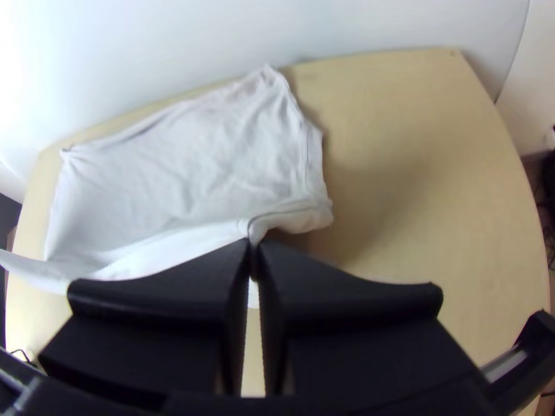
measured depth of the surface at 375,48 (cm) = 42
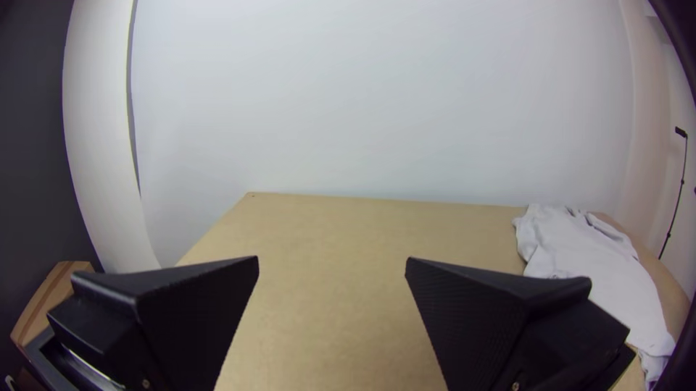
measured depth of the surface at 283,171 (cm) = 58
